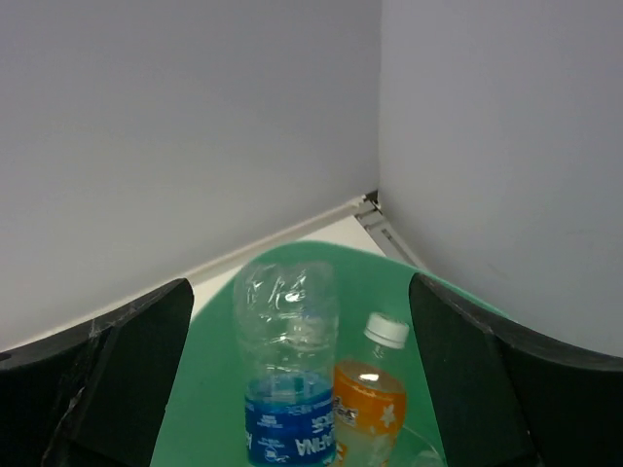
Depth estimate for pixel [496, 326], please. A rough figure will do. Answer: Estimated at 93 millimeters.
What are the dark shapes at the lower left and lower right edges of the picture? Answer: The gripper's fingers
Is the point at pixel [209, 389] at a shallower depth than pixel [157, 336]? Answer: No.
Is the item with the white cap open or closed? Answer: It is closed, with its cap on.
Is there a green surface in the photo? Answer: Yes, there is.
